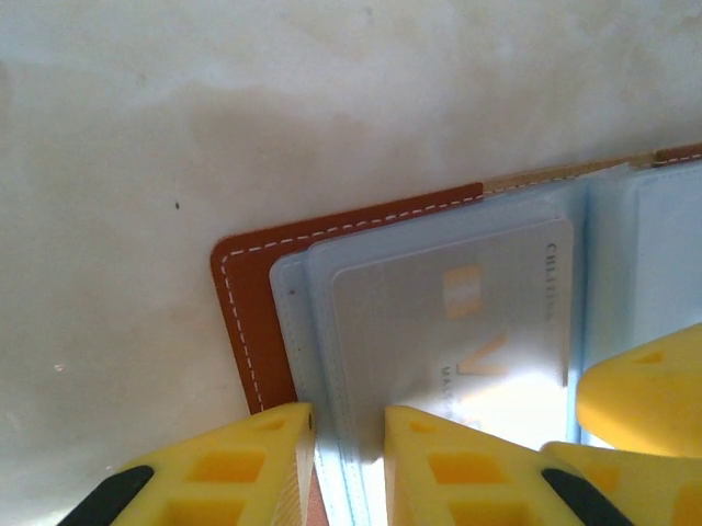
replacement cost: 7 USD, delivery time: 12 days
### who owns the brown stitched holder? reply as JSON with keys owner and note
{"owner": null, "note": "can't tell from the photo"}

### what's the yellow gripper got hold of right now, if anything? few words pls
nothing gripped, jaws look open

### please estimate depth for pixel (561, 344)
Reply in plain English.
Roughly 10.6 cm from the viewpoint.

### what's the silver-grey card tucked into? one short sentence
The card is in a clear plastic sleeve.

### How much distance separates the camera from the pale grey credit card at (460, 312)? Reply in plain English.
The depth is 9.4 cm.

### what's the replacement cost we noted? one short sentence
The replacement cost is 7 USD.

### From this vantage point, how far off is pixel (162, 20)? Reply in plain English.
6.6 cm.

